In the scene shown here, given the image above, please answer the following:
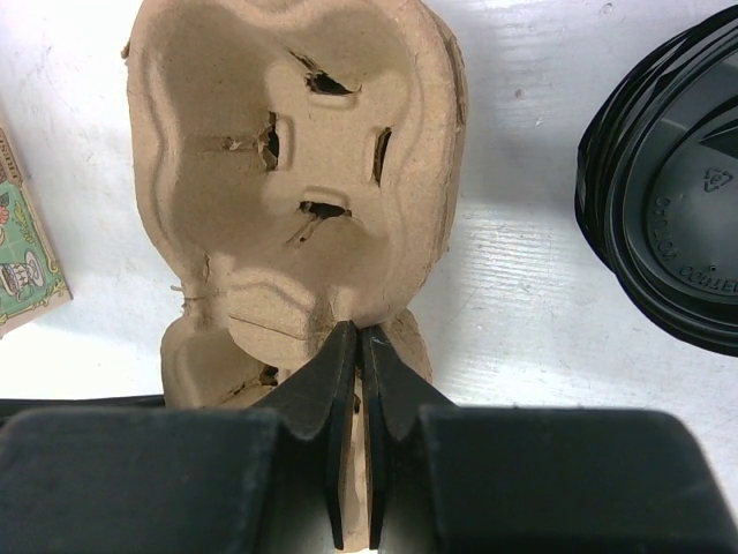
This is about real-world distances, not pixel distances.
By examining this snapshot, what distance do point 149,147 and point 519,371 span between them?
0.190 meters

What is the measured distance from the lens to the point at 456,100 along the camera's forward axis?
0.115 m

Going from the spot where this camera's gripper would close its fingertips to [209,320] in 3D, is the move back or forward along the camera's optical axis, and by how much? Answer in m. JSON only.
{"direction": "forward", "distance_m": 0.024}

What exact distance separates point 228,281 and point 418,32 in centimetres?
9.8

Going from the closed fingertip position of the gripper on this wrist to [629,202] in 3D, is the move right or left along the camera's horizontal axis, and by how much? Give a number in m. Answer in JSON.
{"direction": "right", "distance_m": 0.077}

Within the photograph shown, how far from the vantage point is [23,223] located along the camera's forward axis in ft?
0.954

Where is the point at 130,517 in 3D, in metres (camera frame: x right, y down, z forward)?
(-0.015, 0.016, 0.029)

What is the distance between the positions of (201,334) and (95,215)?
6.60 inches

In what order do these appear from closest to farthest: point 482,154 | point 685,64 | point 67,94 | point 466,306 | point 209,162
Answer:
point 685,64
point 209,162
point 482,154
point 466,306
point 67,94

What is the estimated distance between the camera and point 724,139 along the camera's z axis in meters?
0.117

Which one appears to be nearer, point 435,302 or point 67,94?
point 435,302

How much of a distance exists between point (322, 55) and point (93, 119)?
7.15 inches

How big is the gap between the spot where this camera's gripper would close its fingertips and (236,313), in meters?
0.043

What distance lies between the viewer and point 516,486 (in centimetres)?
3.0

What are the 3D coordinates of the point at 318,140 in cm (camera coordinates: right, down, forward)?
(-1.8, -5.2, 17.4)

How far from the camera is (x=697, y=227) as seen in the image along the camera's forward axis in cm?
12.8

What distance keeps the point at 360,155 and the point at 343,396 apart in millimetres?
104

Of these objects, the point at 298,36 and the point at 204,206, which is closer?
the point at 298,36

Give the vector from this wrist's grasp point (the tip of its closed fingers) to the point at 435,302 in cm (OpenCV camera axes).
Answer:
(3.7, -0.5, 7.9)

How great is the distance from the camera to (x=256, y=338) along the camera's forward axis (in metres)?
0.158

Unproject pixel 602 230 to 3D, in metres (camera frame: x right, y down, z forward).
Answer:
(0.071, -0.014, 0.137)

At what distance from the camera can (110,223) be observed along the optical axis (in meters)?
0.284

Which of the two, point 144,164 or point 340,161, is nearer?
point 144,164

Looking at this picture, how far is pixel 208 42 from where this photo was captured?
0.143 metres

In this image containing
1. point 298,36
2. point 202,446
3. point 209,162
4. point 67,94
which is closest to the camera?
point 202,446

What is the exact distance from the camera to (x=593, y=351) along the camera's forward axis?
21.0 cm
